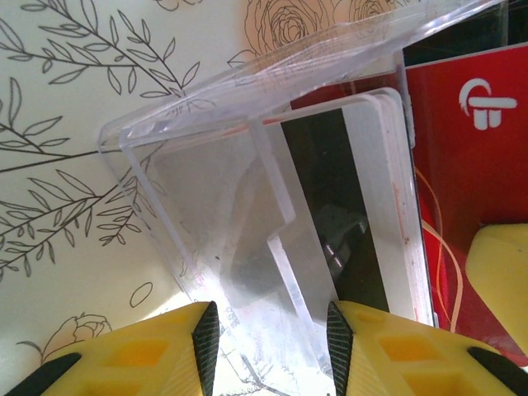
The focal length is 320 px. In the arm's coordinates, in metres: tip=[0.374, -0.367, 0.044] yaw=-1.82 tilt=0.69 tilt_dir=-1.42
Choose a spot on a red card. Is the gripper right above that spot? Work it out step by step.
Red card: at (470, 99)
Going straight down, the gripper lands at: (270, 314)
Error right in the image ≈ 0.026 m
Error up in the image ≈ 0.059 m
Image right, in the arm's axes = (cos(yaw), sin(yaw)) = (cos(-1.82), sin(-1.82)) = (-0.247, -0.969)
Image up, in the arm's axes = (-sin(yaw), cos(yaw)) = (0.969, -0.247)
Move = error right × image right + error up × image up = 0.026 × (-0.247, -0.969) + 0.059 × (0.969, -0.247) = (0.051, -0.040) m
Goal = tip + move = (0.374, -0.367) + (0.051, -0.040) = (0.425, -0.407) m
Length of the move = √(0.051² + (-0.040)²) = 0.065 m
Lined up (within 0.02 m)? 0.065 ≥ 0.02, so no
